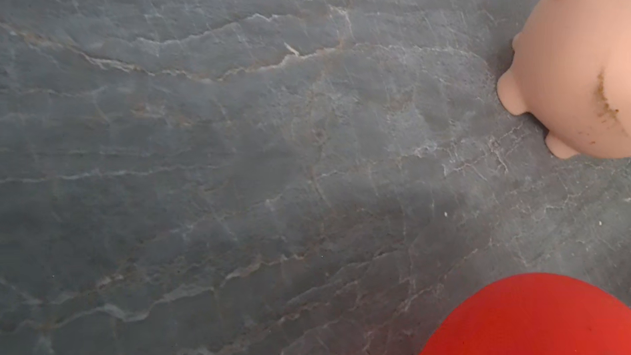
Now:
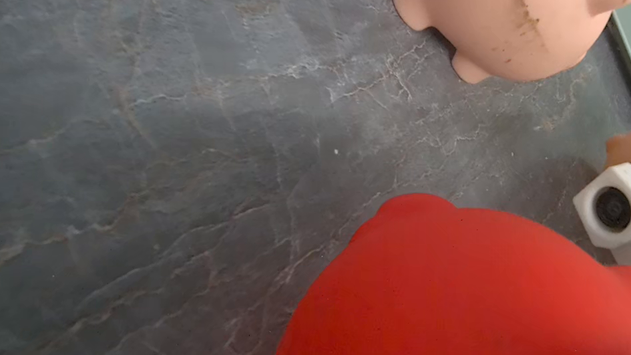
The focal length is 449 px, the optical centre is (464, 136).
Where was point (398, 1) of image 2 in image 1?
[501, 92]
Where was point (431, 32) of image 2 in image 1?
[528, 116]
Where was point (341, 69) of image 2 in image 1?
[453, 150]
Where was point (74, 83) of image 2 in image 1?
[289, 163]
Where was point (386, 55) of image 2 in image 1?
[489, 137]
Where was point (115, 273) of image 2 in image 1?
[304, 288]
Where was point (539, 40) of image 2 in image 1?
[619, 126]
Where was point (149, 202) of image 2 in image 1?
[324, 243]
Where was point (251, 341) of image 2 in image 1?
[379, 350]
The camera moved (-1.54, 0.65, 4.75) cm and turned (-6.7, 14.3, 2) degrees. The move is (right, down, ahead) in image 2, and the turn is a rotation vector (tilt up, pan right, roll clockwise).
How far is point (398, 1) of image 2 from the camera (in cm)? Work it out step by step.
Same point in image 1: (501, 92)
Lens distortion: small, but non-square pixels can throw off triangulation
Estimated depth ≈ 24.1 cm
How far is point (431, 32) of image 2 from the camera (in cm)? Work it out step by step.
Same point in image 1: (528, 116)
Lens distortion: small, but non-square pixels can throw off triangulation
Estimated depth ≈ 26.2 cm
